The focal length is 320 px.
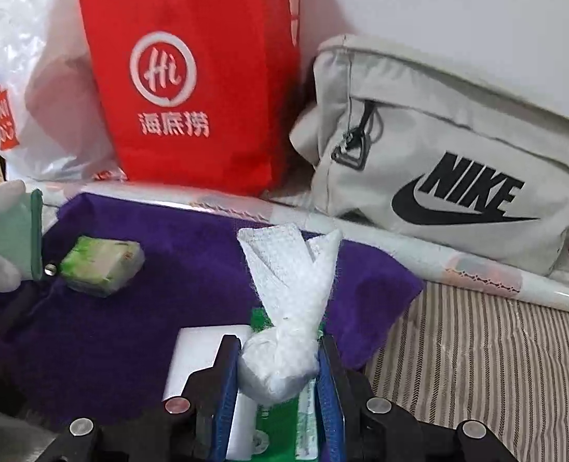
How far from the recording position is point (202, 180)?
0.366 m

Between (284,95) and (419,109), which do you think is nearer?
(419,109)

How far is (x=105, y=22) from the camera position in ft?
0.845

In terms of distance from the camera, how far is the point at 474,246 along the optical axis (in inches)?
10.04

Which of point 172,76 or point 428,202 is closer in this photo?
point 428,202

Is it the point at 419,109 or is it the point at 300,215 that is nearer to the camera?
the point at 419,109

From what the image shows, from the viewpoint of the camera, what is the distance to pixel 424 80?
232 millimetres

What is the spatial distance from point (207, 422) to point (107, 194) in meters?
0.326

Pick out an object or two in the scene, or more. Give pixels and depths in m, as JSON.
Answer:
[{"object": "white foam block", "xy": [199, 357], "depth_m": 0.176}, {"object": "green tissue pack", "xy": [282, 440], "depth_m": 0.164}, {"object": "small green-and-white tissue packet", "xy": [103, 266], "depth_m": 0.242}, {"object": "purple cloth", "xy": [116, 336], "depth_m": 0.221}, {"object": "grey Nike bag", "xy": [454, 160], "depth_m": 0.237}]

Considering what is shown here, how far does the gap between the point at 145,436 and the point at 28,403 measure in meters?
0.214

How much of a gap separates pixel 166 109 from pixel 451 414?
38.7cm

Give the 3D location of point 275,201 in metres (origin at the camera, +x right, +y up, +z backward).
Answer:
(-0.010, 0.033, -0.359)

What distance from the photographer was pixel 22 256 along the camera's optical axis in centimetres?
17.7

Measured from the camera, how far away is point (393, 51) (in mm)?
233

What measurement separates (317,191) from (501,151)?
183 millimetres

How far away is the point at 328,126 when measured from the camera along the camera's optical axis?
0.297 meters

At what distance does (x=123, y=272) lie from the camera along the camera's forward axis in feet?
0.813

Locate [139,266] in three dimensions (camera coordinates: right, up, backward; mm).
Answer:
(-132, -30, -269)
